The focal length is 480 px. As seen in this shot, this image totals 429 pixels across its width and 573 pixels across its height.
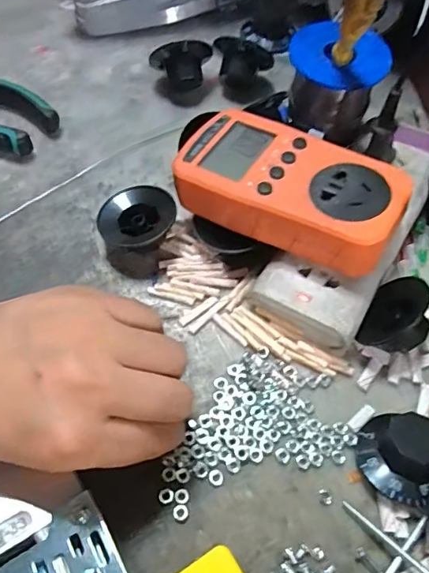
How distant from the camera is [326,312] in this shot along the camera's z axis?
0.26 metres

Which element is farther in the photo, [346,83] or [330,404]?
[346,83]

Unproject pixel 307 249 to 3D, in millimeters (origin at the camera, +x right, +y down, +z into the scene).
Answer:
(51, -20, 262)

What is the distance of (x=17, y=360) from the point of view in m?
0.18

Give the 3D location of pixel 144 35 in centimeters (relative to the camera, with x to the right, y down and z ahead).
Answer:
(-6.0, -21.6, 41.8)

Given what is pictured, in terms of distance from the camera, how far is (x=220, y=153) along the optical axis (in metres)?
0.28

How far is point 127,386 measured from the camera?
18.7 cm

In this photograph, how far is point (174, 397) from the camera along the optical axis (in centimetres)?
19.9

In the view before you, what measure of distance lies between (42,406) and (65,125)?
0.26 metres

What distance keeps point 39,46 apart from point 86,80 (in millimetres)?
57

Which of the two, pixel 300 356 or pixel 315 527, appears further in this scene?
pixel 300 356

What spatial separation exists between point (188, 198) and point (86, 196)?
8.6cm

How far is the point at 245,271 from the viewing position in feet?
0.98

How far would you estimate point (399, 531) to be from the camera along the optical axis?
0.23 meters

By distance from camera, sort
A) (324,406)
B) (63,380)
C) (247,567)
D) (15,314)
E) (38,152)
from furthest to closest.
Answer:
(38,152), (324,406), (247,567), (15,314), (63,380)

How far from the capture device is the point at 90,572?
19.8 centimetres

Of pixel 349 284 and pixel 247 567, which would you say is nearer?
pixel 247 567

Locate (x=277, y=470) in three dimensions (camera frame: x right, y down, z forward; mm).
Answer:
(32, 94, 244)

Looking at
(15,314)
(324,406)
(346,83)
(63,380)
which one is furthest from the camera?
(346,83)

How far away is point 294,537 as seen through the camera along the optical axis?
228 millimetres

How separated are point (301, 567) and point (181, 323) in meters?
0.14

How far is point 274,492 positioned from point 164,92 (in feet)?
1.00

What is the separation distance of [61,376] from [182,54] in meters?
0.28
